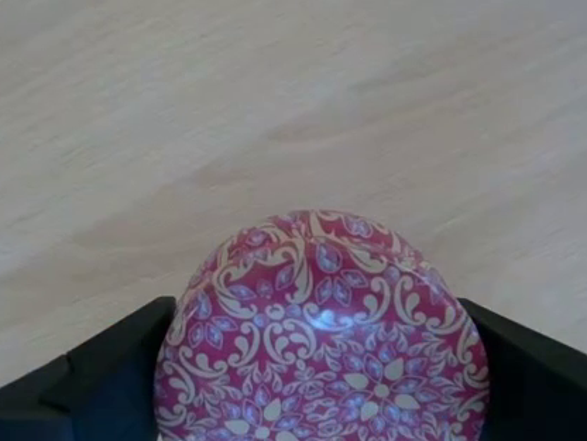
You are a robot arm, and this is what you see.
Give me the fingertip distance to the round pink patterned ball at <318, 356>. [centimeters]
3.1 cm
